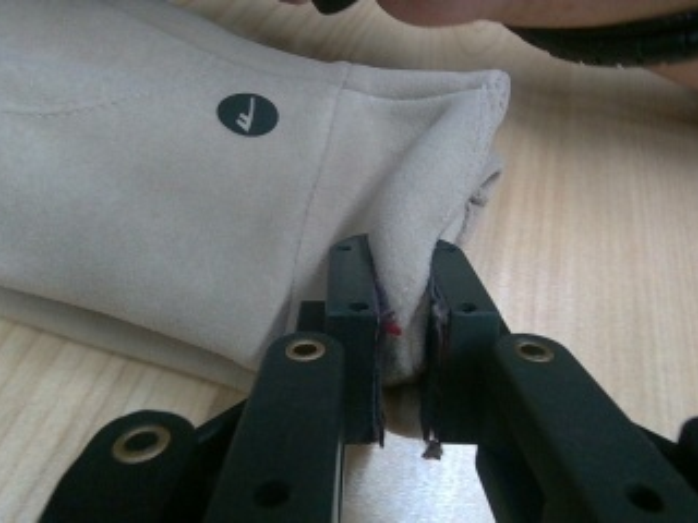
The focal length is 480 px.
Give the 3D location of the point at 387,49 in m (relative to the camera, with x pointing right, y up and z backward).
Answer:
(0.016, 0.089, -0.198)

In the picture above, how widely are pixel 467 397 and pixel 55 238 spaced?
0.299 feet

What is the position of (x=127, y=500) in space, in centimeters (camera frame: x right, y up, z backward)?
(-2.3, -2.5, -4.9)

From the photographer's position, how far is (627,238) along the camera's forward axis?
6.46 inches

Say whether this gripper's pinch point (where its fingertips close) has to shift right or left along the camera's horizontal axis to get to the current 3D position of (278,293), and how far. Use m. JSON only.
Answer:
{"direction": "left", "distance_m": 0.025}

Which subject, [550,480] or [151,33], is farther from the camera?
[151,33]

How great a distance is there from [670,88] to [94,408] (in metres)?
0.266

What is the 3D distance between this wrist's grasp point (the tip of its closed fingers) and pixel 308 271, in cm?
2.0

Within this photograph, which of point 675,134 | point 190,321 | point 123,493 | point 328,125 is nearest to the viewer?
point 123,493

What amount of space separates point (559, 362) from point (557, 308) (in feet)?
0.264

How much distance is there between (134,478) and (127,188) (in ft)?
0.287

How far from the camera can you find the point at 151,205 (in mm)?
118

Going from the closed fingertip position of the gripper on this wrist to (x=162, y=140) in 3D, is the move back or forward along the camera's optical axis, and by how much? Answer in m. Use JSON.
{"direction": "forward", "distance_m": 0.024}

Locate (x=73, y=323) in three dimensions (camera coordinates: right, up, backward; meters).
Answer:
(-0.056, -0.013, -0.096)

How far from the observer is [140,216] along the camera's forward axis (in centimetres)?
11.5

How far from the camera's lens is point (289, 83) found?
0.169m

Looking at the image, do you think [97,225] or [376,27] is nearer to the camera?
[97,225]

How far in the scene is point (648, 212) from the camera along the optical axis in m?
0.173

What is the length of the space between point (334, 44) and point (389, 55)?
2.3 cm

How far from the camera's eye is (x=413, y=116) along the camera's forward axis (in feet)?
0.542

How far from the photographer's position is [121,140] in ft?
0.432

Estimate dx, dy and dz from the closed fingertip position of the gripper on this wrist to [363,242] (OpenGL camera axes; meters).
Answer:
(-0.006, 0.012, 0.006)

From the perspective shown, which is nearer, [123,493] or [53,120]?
[123,493]

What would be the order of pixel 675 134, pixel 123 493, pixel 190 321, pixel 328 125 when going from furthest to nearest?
pixel 675 134
pixel 328 125
pixel 190 321
pixel 123 493

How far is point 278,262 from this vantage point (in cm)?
11.4

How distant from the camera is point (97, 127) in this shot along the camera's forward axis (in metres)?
0.131

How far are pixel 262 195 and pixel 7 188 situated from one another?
5.9 centimetres
